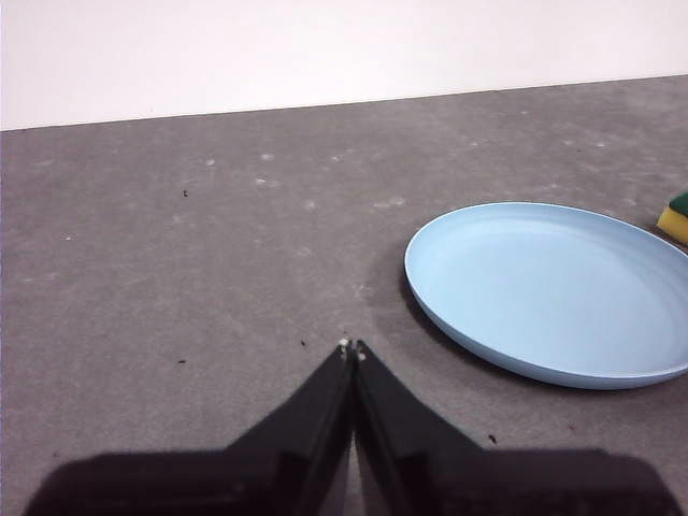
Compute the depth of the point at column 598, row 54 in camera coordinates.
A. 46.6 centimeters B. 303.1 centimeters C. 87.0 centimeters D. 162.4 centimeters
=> C. 87.0 centimeters
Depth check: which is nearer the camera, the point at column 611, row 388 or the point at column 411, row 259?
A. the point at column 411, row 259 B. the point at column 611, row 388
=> B. the point at column 611, row 388
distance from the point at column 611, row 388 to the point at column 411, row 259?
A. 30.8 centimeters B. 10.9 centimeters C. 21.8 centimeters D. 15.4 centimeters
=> D. 15.4 centimeters
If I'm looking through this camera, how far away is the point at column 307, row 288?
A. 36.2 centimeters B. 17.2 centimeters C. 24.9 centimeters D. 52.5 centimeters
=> A. 36.2 centimeters
